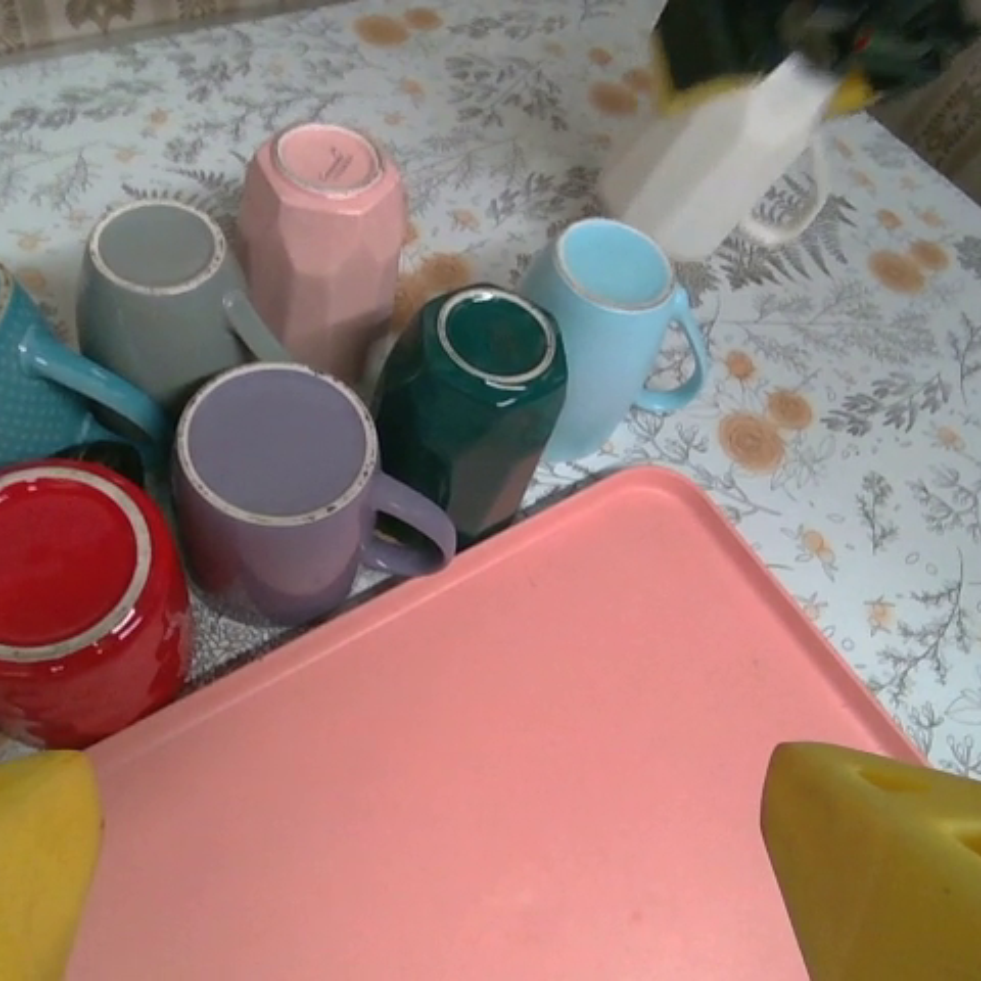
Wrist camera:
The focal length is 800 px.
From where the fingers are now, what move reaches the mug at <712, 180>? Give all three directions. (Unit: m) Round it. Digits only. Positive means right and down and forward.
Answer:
[0.15, -0.04, 0.37]
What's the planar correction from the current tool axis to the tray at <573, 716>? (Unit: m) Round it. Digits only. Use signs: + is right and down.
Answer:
[0.07, 0.17]
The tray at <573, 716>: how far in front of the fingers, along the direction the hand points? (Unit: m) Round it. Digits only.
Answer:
0.20
